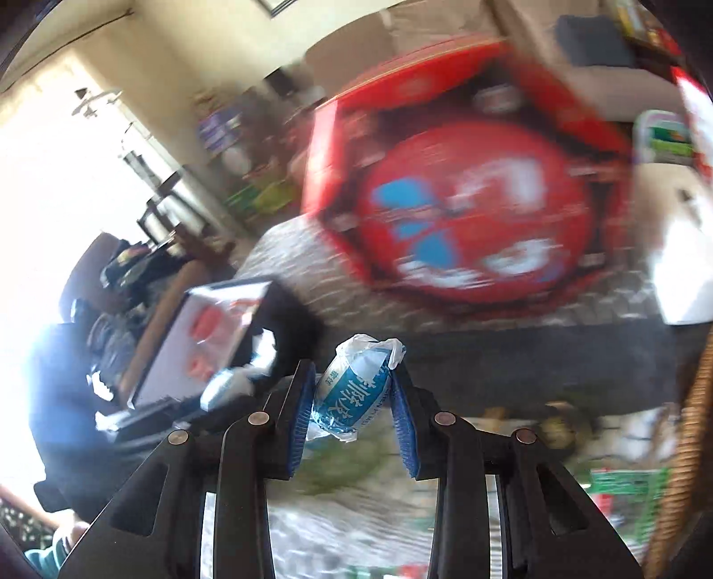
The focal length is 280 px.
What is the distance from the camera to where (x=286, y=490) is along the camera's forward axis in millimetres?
268

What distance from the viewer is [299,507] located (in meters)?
0.246

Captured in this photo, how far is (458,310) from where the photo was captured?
0.272 meters

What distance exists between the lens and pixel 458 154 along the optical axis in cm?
13.7

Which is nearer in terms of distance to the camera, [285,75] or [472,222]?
[472,222]

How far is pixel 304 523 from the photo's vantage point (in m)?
0.229

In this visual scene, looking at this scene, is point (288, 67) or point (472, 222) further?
point (288, 67)

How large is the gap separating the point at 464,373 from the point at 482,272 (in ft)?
0.347

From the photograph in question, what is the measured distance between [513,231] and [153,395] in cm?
64.5

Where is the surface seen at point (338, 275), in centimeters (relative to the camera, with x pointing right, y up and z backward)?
(-2.1, 4.0, -45.8)

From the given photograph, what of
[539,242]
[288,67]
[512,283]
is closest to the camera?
[539,242]

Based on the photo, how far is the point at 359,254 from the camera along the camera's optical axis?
239 mm

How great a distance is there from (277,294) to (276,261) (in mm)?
319

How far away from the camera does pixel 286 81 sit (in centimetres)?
134.9

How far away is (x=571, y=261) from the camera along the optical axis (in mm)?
167

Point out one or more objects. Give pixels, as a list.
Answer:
- white tissue box (686, 267)

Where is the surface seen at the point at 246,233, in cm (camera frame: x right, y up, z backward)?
(-71.6, 44.9, -173.5)

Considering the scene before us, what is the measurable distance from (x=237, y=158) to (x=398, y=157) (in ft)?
6.292
